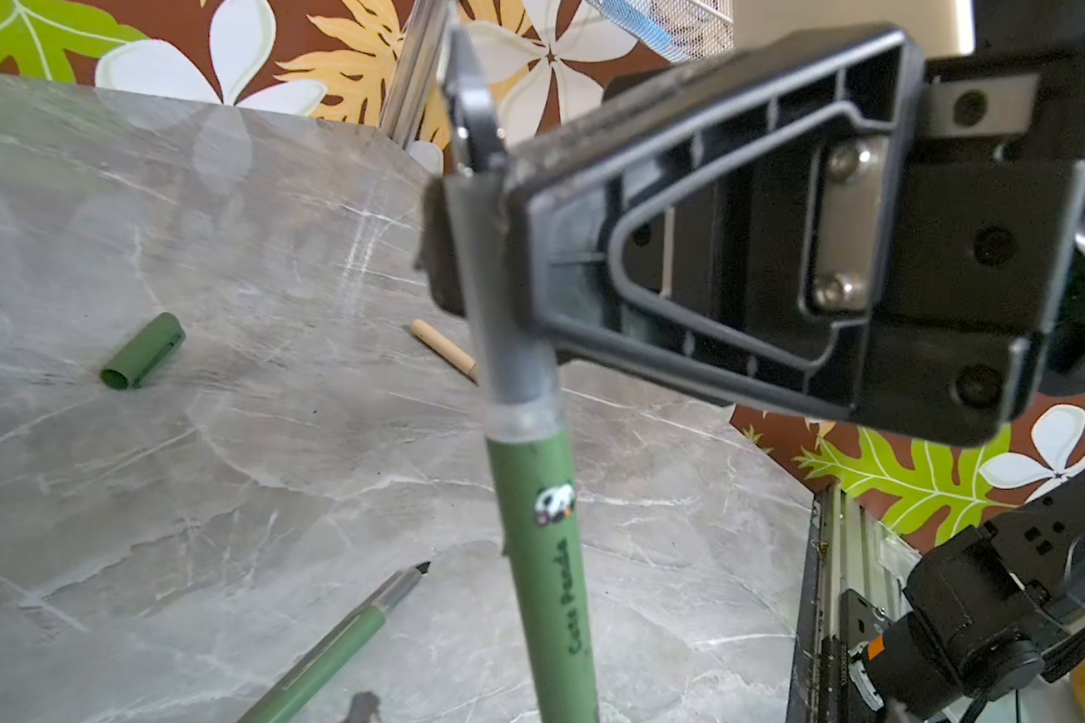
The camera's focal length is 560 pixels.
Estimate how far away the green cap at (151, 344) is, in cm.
30.7
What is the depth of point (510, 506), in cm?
7.8
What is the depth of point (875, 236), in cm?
10.1
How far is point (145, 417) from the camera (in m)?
0.28
